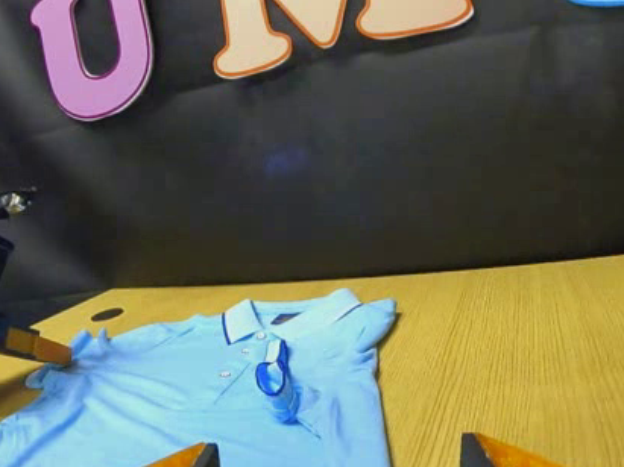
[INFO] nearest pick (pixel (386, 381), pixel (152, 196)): pixel (386, 381)
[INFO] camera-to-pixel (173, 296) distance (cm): 74.7
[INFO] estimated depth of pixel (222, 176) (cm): 71.0
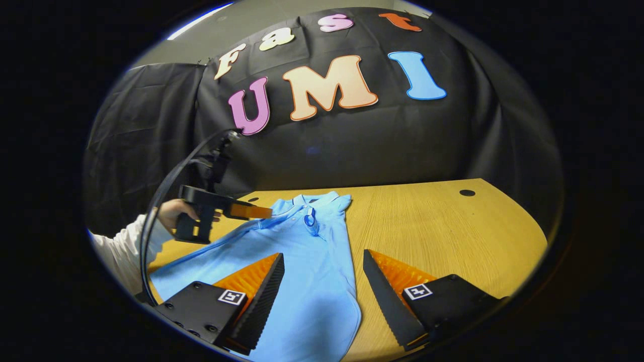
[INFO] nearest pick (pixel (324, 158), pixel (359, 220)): pixel (359, 220)
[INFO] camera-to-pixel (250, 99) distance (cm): 62.8
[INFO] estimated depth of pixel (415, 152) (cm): 51.0
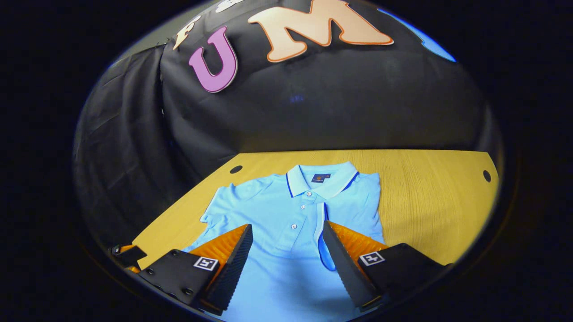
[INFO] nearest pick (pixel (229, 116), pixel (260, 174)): pixel (260, 174)
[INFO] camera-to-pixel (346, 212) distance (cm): 20.6
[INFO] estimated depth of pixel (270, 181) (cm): 38.1
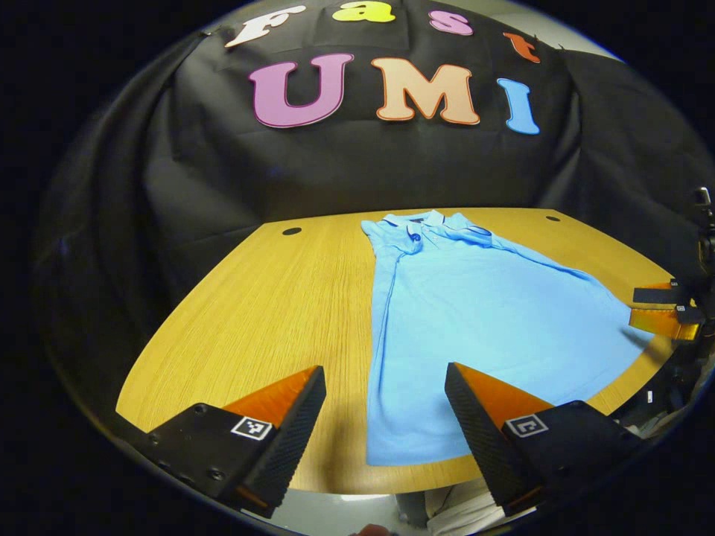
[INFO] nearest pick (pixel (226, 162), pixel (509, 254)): pixel (509, 254)
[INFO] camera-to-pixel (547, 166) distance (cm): 60.4
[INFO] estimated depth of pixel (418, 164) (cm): 62.9
